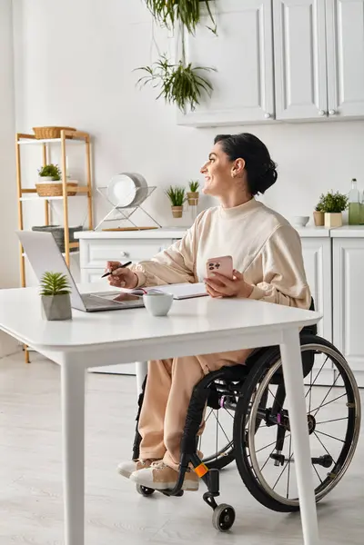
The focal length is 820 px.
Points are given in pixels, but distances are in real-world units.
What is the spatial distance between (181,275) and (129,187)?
1.92 m

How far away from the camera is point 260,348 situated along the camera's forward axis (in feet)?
8.23

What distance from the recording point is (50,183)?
4918 millimetres

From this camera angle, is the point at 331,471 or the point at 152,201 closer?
the point at 331,471

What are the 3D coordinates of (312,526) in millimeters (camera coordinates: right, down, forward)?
(367, 714, 2305)

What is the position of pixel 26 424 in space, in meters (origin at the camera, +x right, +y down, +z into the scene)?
(-0.70, 0.68, 3.68)

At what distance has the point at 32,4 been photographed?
17.0 feet

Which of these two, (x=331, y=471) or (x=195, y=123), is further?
(x=195, y=123)

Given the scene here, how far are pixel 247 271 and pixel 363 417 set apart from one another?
1.39m

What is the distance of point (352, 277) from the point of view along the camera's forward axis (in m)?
4.14

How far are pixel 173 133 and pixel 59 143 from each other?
0.78m

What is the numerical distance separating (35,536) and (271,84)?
8.99 feet

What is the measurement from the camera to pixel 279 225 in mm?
2707

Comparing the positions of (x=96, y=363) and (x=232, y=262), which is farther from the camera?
(x=232, y=262)

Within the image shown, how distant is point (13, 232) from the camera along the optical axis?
5.30 metres

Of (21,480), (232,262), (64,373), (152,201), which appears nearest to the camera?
(64,373)

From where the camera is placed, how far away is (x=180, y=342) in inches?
81.5

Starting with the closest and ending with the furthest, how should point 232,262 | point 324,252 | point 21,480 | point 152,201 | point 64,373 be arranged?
1. point 64,373
2. point 232,262
3. point 21,480
4. point 324,252
5. point 152,201

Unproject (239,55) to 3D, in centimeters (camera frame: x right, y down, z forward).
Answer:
(31, -116, 439)

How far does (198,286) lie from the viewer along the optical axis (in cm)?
275

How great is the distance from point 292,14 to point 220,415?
6.93 ft

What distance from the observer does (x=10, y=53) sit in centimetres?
524

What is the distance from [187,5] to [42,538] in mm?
2925
